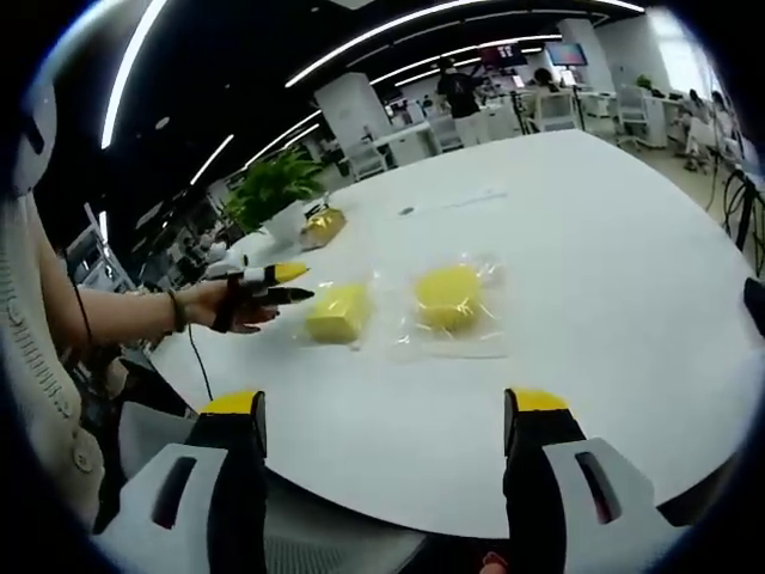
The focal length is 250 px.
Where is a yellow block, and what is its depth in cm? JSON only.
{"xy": [450, 289], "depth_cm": 27.9}
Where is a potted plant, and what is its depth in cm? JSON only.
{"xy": [275, 188], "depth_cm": 72.9}
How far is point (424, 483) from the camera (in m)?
0.161
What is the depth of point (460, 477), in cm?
15.3
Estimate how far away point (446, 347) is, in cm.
26.8
